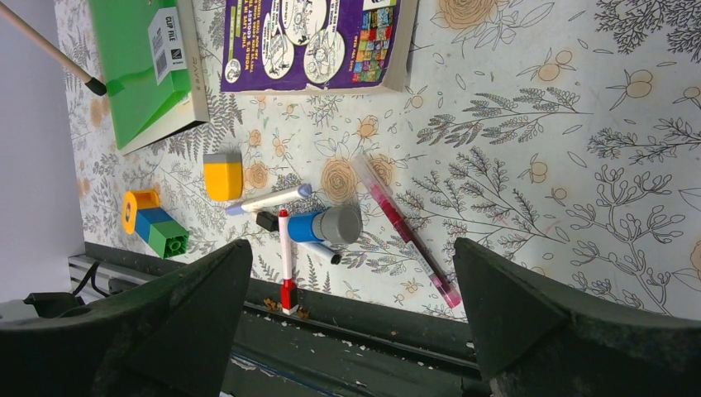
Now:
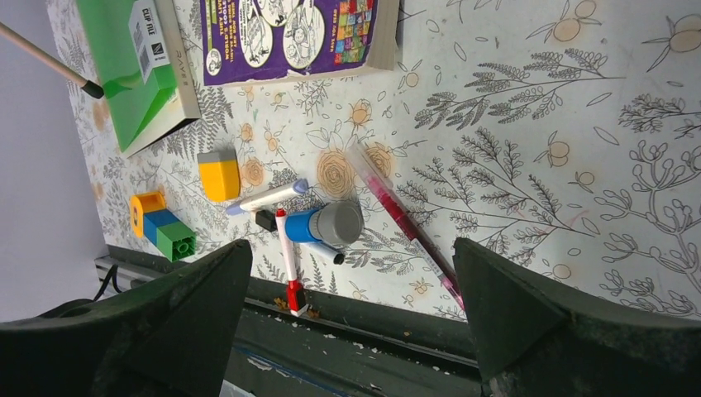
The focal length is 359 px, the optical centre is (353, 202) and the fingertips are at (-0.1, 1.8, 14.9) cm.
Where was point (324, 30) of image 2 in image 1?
[344, 52]
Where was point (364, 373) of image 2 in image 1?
[351, 370]
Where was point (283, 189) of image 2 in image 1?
[287, 192]
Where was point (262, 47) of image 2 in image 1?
[283, 62]
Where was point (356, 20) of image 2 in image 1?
[375, 46]
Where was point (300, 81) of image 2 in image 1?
[313, 95]
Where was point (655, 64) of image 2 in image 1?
[616, 105]
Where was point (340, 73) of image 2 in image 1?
[355, 90]
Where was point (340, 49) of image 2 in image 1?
[358, 70]
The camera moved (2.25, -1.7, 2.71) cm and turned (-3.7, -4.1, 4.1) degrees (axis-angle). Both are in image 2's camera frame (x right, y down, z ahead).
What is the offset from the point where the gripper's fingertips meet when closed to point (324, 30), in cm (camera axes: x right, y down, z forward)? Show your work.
Match in image 1: (344, 52)
Lens distortion: small
Without the rotation = (344, 52) rotated by (3.7, 4.1, -4.1) degrees = (358, 24)
Shift in x = 358 − 324 = 34 px
Pixels from centre = 358 − 353 = 5 px
Depth = (focal length × move right − pixels from centre × move ahead) ÷ shift = (359 × 2.25 − 5 × 2.71) ÷ 34 = (807.75 − 13.55) ÷ 34 = 794.2 ÷ 34 = 23.4 cm
Right of the camera = (x − centre x) × depth ÷ focal length = (324 − 353) × 23.4 ÷ 359 = -1.9 cm
Down from the camera = (y − centre y) × depth ÷ focal length = (30 − 202) × 23.4 ÷ 359 = -11.2 cm
Offset = (right, down, depth) − fingertips = (-1.9, -11.2, 23.4) − (-0.1, 1.8, 14.9) = (-1.8, -13.0, 8.5) cm
Between the fingers? no
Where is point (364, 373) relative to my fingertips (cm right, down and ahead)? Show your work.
Match in image 1: (351, 370)
Lens distortion: small
Without the rotation = (351, 370) rotated by (3.7, 4.1, -4.1) degrees = (387, 342)
Shift in y = 342 − 373 = -31 px
Pixels from centre = 342 − 202 = 140 px
Depth = (focal length × move down − pixels from centre × move ahead) ÷ shift = (359 × (-1.7) − 140 × 2.71) ÷ (-31) = (-610.3 − 379.4) ÷ (-31) = -989.7 ÷ (-31) = 31.9 cm
Right of the camera = (x − centre x) × depth ÷ focal length = (364 − 353) × 31.9 ÷ 359 = 1.0 cm
Down from the camera = (y − centre y) × depth ÷ focal length = (373 − 202) × 31.9 ÷ 359 = 15.2 cm
Offset = (right, down, depth) − fingertips = (1.0, 15.2, 31.9) − (-0.1, 1.8, 14.9) = (1.1, 13.4, 17.0) cm
Between the fingers? no
